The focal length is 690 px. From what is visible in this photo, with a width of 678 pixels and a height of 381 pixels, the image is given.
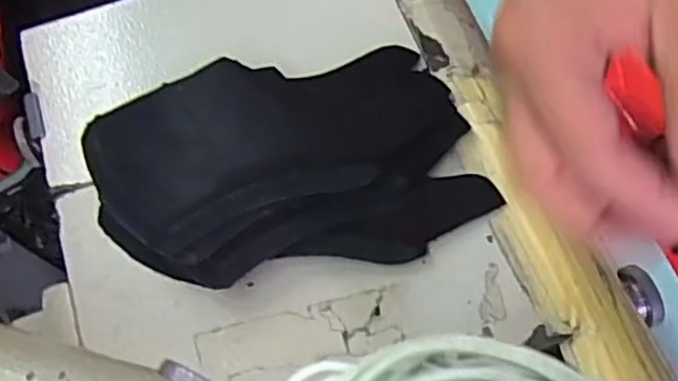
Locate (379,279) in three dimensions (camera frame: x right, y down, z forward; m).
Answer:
(0.016, 0.036, 0.279)

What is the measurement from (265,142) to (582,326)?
14.3cm

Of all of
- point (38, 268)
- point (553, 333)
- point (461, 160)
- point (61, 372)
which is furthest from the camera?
point (38, 268)

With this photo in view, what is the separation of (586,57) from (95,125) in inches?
7.63

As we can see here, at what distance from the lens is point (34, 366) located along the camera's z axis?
16.0 centimetres

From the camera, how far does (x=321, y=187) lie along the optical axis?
0.27 meters

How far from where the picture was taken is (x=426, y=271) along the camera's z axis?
279 millimetres

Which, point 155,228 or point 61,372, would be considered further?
point 155,228

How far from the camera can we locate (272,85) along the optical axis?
11.54 inches

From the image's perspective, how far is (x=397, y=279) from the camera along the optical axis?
10.97 inches

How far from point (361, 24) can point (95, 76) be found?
12.6 centimetres

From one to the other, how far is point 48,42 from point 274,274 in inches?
6.49

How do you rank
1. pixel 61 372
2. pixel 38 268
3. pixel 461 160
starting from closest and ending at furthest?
pixel 61 372 → pixel 461 160 → pixel 38 268

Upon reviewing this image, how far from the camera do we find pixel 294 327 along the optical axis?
273 mm

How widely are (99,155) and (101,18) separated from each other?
94mm

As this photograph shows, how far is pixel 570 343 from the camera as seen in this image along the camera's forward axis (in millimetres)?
266

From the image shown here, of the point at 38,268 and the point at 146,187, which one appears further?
the point at 38,268

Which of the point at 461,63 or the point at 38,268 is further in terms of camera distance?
the point at 38,268

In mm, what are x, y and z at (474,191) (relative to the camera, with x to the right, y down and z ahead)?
(56, 0, 287)

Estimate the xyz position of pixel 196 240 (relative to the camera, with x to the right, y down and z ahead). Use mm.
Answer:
(-54, 19, 263)

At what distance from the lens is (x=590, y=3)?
0.603 ft

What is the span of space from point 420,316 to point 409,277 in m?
0.02

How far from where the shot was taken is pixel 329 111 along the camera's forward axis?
28.3 cm
